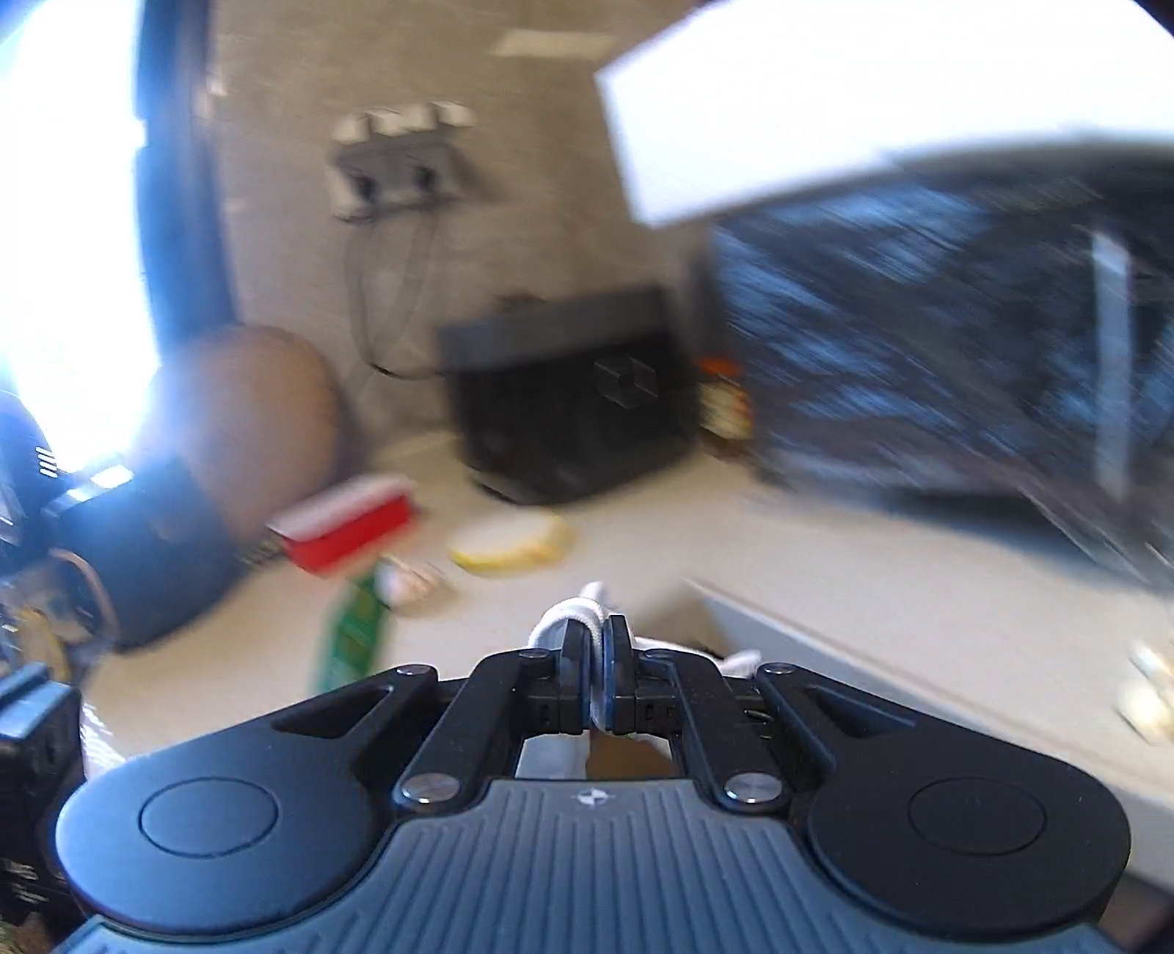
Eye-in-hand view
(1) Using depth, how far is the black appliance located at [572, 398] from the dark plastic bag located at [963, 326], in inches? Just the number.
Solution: 14.3
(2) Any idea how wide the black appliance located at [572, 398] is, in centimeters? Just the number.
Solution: 19.7
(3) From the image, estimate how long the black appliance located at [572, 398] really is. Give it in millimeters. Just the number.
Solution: 276
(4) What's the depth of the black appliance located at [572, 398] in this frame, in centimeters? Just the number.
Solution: 53.6
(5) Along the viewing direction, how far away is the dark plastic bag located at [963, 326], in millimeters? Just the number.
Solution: 272
